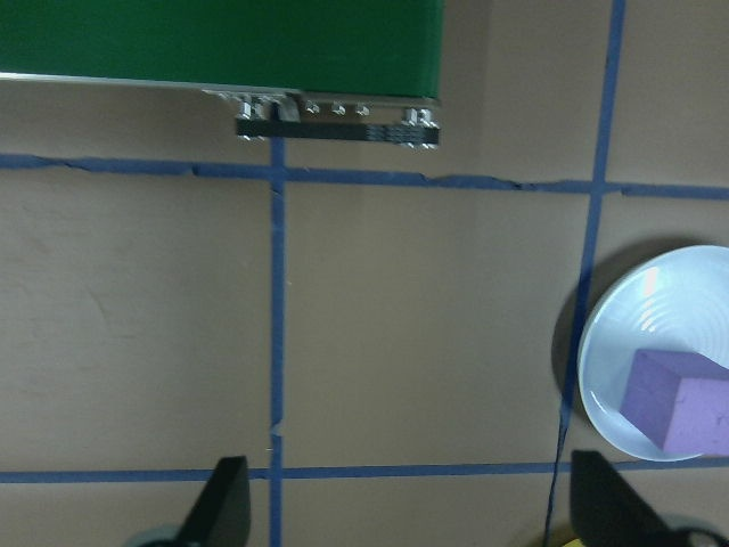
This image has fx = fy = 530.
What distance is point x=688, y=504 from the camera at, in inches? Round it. The depth is 20 in.
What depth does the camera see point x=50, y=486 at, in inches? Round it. The camera is 17 in from point x=50, y=486.
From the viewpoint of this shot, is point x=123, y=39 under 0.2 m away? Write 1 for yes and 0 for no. 0
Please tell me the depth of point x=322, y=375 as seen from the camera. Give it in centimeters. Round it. 44 cm from the camera.
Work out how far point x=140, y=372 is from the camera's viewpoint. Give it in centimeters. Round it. The depth is 42 cm.
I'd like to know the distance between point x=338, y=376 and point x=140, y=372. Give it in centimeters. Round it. ~16 cm
